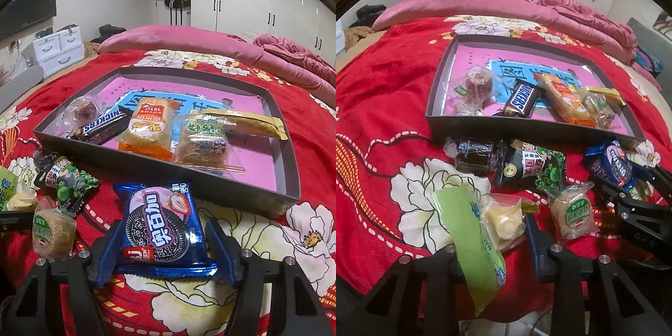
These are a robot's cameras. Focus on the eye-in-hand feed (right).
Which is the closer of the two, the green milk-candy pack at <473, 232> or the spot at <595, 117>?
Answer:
green milk-candy pack at <473, 232>
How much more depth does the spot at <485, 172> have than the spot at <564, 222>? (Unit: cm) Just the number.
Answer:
2.2
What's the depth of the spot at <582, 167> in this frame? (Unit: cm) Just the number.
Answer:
16.3
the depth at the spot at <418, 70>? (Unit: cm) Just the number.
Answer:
18.0
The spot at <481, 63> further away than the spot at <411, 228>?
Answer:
Yes.
